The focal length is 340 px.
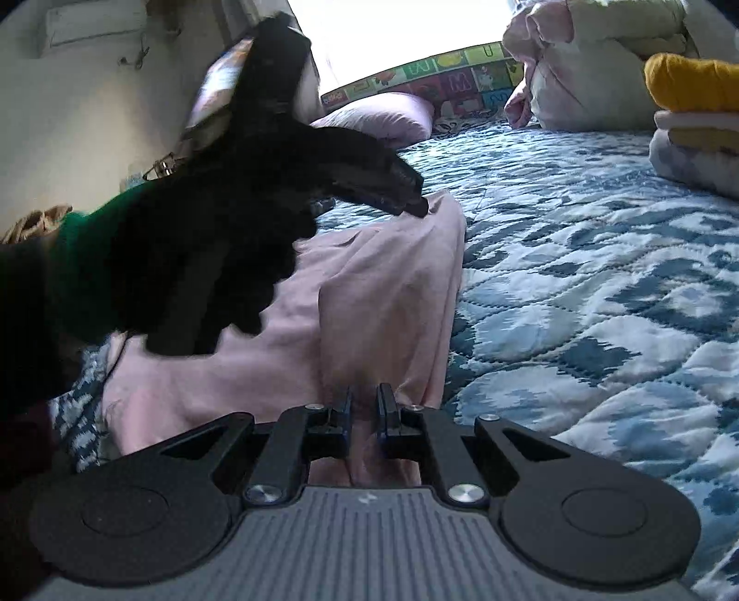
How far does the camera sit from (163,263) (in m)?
0.14

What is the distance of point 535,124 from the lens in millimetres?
976

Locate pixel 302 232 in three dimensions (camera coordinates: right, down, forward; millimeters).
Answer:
(-36, -46, 192)

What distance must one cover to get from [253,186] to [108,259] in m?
0.08

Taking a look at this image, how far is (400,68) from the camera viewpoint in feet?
4.69

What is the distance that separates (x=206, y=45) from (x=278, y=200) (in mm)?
2447

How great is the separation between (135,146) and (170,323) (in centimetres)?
212.3

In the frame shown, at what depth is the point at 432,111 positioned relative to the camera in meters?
1.50

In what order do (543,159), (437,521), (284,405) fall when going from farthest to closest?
(543,159) → (284,405) → (437,521)

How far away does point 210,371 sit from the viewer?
0.23 meters

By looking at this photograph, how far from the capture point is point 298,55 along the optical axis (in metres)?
0.14

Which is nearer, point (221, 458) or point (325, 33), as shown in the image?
point (221, 458)

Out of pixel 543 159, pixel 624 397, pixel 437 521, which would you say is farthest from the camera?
pixel 543 159

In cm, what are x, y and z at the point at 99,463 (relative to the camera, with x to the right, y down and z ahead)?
(-21.1, 12.0, 19.4)

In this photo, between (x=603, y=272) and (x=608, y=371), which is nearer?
(x=608, y=371)

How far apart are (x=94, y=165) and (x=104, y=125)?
0.29m

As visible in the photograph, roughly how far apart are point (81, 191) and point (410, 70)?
5.962 feet

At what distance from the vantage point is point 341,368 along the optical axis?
160 millimetres

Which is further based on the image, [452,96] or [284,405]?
[452,96]

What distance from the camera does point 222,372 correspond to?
227 millimetres

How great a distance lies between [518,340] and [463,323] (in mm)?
34

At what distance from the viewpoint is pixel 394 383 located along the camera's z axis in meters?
0.15

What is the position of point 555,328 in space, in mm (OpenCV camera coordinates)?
(95, 8, 154)
